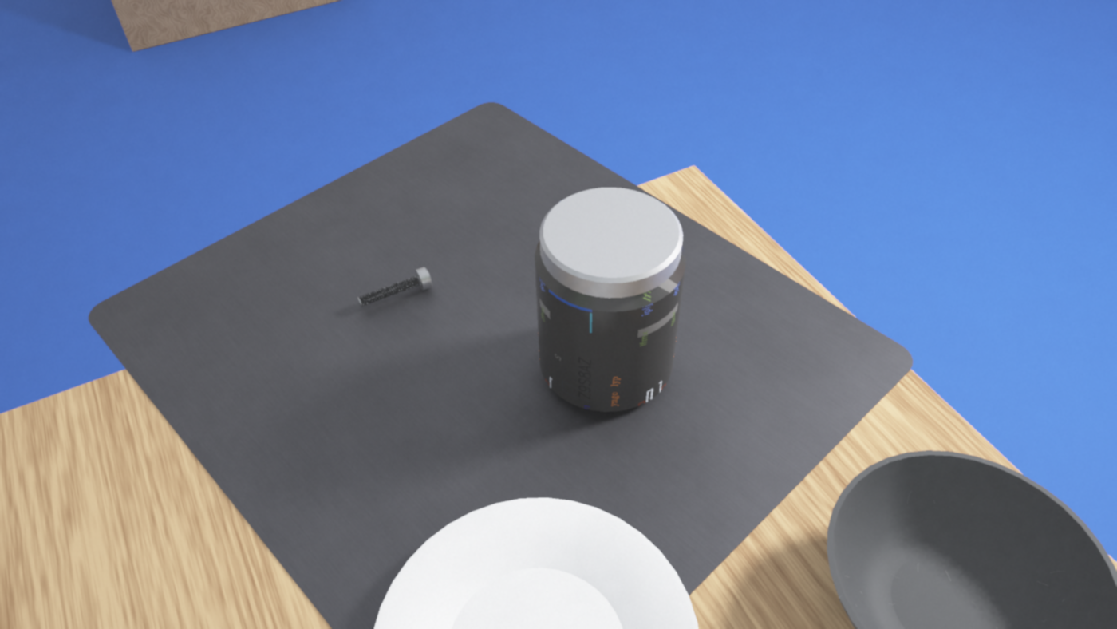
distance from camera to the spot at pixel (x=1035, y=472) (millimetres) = 1199
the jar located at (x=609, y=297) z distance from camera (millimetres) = 454
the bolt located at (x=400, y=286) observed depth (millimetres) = 593
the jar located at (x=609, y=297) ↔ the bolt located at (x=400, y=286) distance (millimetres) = 195
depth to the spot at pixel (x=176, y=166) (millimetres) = 1713
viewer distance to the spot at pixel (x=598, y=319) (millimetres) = 463
